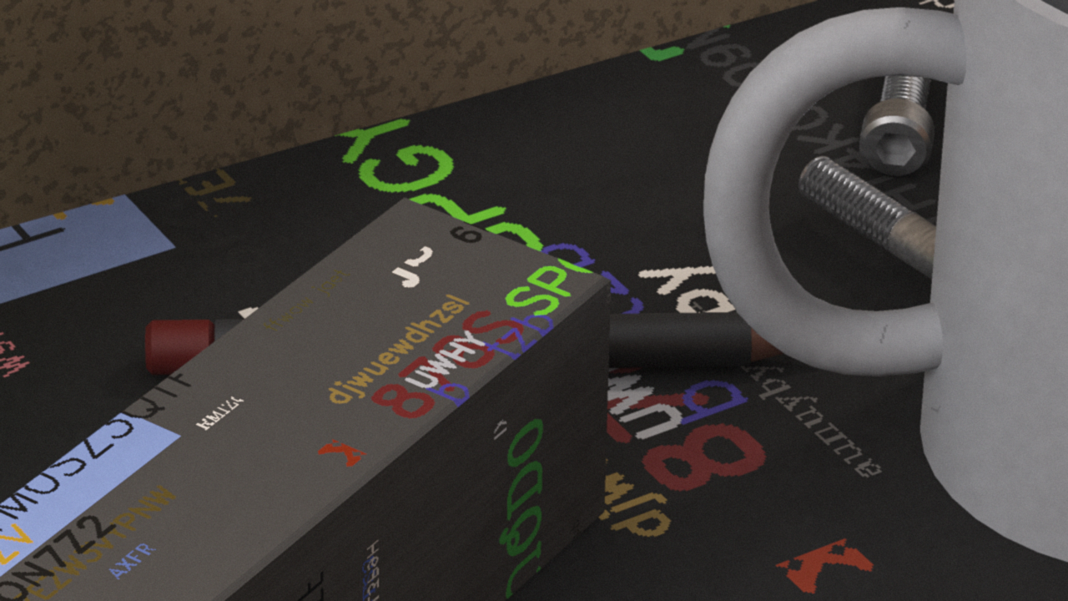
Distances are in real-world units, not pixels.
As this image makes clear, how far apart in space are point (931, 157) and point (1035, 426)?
0.11 metres

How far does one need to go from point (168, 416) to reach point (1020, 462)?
13.2 centimetres

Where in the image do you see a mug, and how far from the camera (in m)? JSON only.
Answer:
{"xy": [981, 246], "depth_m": 0.627}

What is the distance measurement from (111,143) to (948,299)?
155 mm

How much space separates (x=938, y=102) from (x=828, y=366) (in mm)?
115

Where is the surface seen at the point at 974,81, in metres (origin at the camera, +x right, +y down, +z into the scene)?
(0.064, -0.032, 0.617)

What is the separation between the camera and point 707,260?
709mm

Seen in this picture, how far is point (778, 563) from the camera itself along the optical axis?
642mm

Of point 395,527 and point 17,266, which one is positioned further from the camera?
point 17,266

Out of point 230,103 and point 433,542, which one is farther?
point 230,103

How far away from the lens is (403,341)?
24.05 inches

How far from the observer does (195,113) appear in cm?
72.1

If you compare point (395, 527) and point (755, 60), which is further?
point (755, 60)

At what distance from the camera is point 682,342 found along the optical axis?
2.222 feet

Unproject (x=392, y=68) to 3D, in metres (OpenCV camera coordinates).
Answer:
(-0.025, -0.040, 0.737)

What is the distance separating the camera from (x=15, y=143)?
70.6 cm

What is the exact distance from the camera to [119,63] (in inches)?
27.87

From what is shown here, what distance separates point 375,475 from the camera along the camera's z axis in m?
0.59
